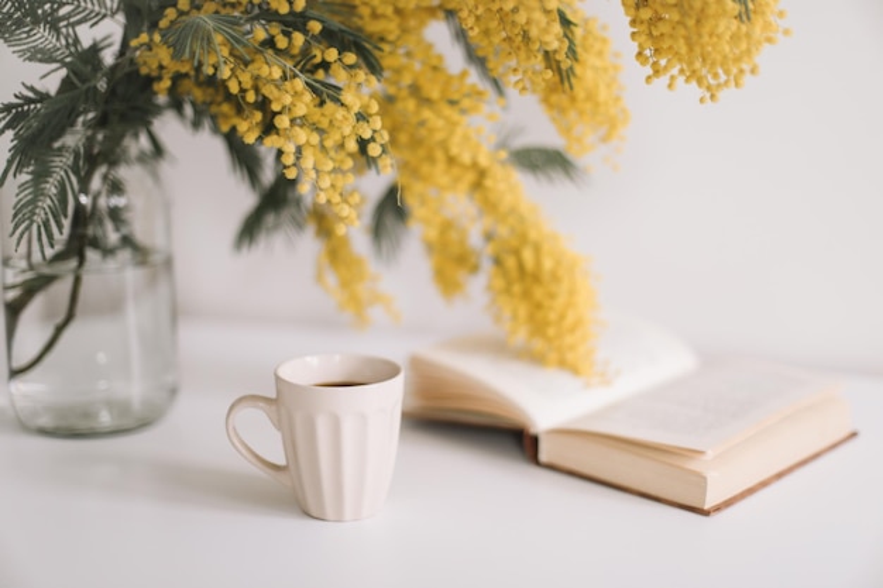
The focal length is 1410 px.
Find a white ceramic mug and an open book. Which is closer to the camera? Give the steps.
White ceramic mug: pixel (332, 432), depth: about 74.4 cm
Open book: pixel (638, 411), depth: about 84.6 cm
Compare the depths: 74.4 < 84.6
Closer to the camera: white ceramic mug
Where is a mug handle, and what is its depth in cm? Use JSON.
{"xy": [244, 446], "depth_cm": 78.6}
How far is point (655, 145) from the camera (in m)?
1.057
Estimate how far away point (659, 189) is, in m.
1.069
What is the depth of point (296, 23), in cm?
75.6
